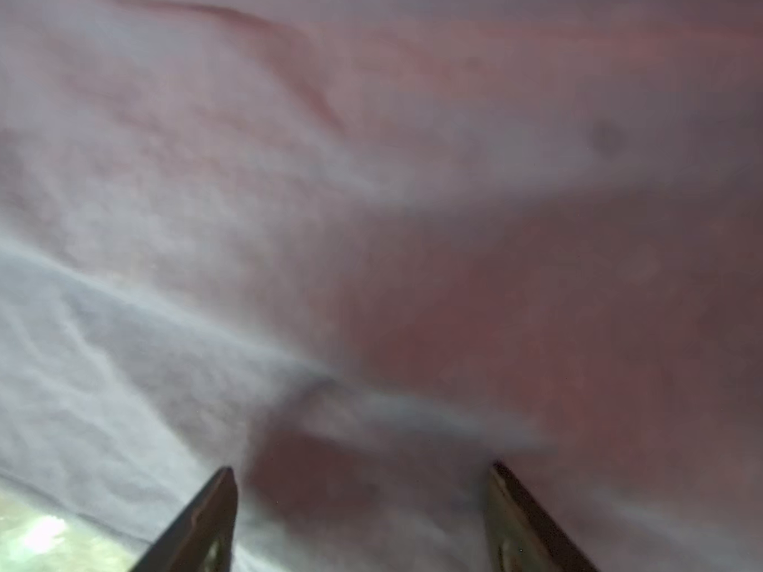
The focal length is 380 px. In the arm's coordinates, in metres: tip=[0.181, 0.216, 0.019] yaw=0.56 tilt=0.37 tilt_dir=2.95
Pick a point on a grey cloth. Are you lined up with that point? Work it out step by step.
Grey cloth: at (174, 240)
Where the gripper would land: (359, 466)
Offset right in the picture ≈ -0.047 m
Offset up in the picture ≈ 0.058 m
Picture right, in the arm's axes = (cos(yaw), sin(yaw)) = (cos(0.56), sin(0.56)) = (0.847, 0.531)
Picture up, in the arm's axes = (-sin(yaw), cos(yaw)) = (-0.531, 0.847)
Move = offset right × picture right + offset up × picture up = -0.047 × (0.847, 0.531) + 0.058 × (-0.531, 0.847) = (-0.071, 0.024) m
Target = tip + move = (0.181, 0.216) + (-0.071, 0.024) = (0.110, 0.240) m
Distance to move = √((-0.071)² + 0.024²) = 0.075 m
Lined up (within 0.02 m)? 0.075 ≥ 0.02, so no
